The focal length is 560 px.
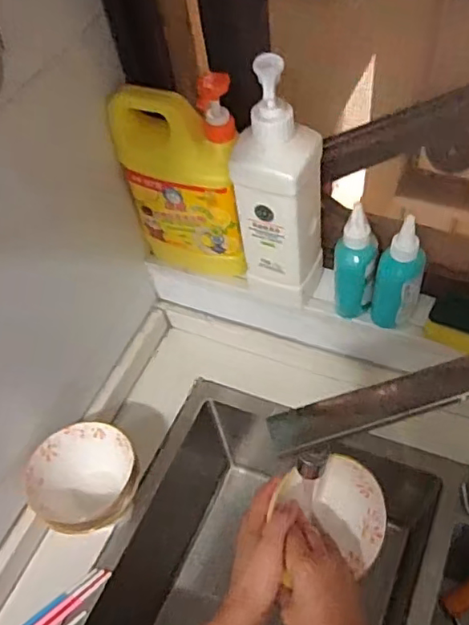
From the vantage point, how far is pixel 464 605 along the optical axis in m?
0.64

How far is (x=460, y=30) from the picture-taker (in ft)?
3.01

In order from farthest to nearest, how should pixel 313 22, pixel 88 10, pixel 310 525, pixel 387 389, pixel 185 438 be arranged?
pixel 313 22 → pixel 185 438 → pixel 88 10 → pixel 310 525 → pixel 387 389

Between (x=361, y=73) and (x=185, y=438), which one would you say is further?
(x=361, y=73)

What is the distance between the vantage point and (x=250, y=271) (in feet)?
2.33

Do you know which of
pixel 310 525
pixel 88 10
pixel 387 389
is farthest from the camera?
pixel 88 10

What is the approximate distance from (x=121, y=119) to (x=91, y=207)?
0.386ft

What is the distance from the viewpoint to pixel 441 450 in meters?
0.68

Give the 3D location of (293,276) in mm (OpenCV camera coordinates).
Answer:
(71, -41, 673)

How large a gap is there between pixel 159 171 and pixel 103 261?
0.15m

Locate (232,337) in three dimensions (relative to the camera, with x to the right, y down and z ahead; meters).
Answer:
(-0.002, 0.041, 0.881)

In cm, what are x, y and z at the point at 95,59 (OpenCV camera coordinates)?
(-14.5, -26.5, 65.3)

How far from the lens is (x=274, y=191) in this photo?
0.58 meters

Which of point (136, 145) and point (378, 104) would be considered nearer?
point (136, 145)

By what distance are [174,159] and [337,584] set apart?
0.47 meters

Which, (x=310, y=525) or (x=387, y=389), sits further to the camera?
(x=310, y=525)

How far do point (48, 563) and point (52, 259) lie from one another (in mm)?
376

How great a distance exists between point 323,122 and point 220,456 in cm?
59.1

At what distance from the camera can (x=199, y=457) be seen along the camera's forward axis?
2.707ft

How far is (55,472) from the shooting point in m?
0.69

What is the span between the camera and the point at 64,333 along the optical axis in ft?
2.40

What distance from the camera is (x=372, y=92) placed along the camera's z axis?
98.0cm

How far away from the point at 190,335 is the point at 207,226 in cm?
24.0
